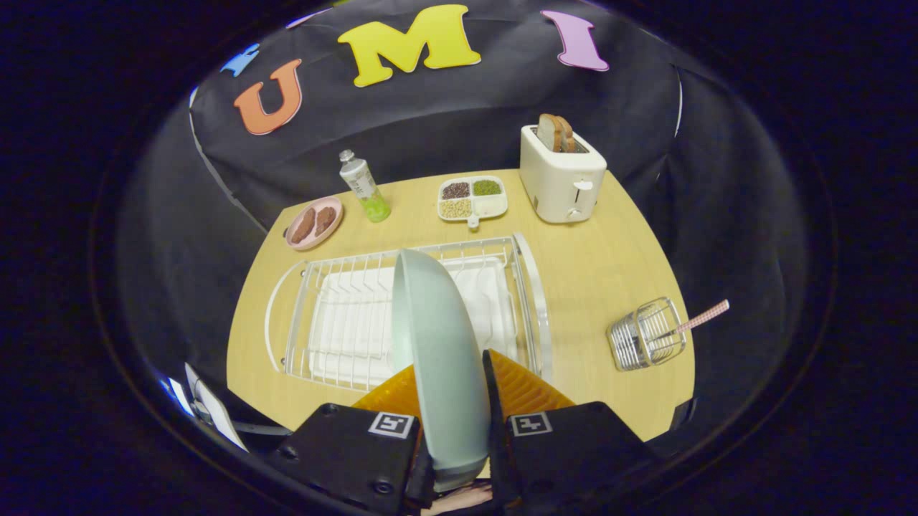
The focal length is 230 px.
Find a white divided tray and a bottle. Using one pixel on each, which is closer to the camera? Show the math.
White divided tray: pixel (472, 198), depth ~ 55.6 cm
Bottle: pixel (363, 187), depth ~ 44.2 cm
Depths: 44.2 < 55.6
Answer: bottle
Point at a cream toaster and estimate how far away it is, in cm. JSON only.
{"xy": [561, 178], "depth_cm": 36.5}
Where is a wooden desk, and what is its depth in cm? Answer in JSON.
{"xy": [589, 272], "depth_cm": 39.9}
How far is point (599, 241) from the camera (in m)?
0.44
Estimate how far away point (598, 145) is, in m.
0.60
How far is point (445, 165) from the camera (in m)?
0.68
